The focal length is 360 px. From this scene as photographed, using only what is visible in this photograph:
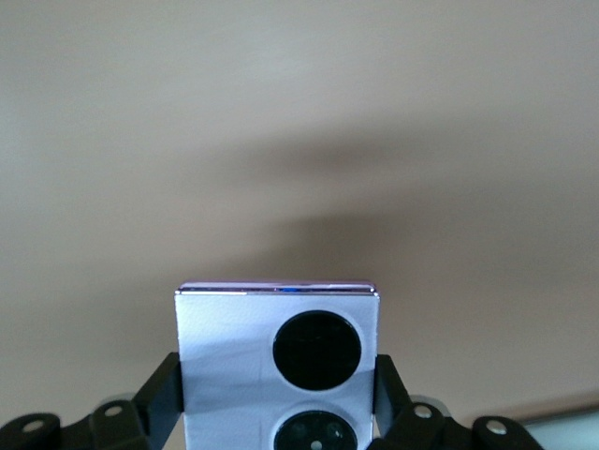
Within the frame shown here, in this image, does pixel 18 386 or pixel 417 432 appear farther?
pixel 18 386

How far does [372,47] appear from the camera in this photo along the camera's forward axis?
23.9 cm

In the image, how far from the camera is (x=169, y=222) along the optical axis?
27.8 centimetres

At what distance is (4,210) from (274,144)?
214mm

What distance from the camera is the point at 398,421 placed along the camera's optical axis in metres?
0.104

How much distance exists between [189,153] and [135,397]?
0.182 meters

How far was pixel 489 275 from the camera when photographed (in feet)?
0.954

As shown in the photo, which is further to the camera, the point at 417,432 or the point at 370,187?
the point at 370,187

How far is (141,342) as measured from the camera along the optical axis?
31.2 centimetres

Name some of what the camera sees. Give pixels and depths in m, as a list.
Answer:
- pale lilac phone (225,347): 0.130 m

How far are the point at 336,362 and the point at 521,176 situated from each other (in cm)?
22.1

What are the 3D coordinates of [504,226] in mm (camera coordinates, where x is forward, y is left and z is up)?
(278, -155, 2)

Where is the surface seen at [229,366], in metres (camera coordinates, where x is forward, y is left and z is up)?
(0.131, 0.026, -0.050)

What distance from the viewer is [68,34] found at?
0.776ft

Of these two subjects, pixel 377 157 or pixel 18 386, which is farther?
pixel 18 386

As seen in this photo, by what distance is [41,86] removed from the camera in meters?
0.247

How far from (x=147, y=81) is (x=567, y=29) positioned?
28.1cm

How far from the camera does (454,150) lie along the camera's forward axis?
0.260 m
